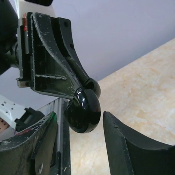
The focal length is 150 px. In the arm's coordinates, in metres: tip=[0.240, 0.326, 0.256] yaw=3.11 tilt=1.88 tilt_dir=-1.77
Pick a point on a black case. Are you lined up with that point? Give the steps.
Black case: pixel (84, 109)
Going straight down, the gripper lands at: (81, 114)
Offset right in the picture ≈ 0.008 m
Offset up in the picture ≈ -0.012 m (measured in the arm's xy plane; from this camera angle, the point appears above the landing spot)
Picture right, in the arm's axes = (cos(yaw), sin(yaw)) = (cos(3.11), sin(3.11)) = (-1.000, 0.032)
Picture up, in the arm's axes = (-sin(yaw), cos(yaw)) = (-0.032, -1.000)
Move = offset right * picture right + offset up * picture up = 0.008 * (-1.000, 0.032) + (-0.012) * (-0.032, -1.000) = (-0.008, 0.012) m
Goal = tip + move = (0.240, 0.326) + (-0.008, 0.012) = (0.232, 0.338) m
Distance to move = sqrt((-0.008)^2 + 0.012^2) = 0.014 m
Lined up (within 0.02 m)? 0.014 < 0.02, so yes
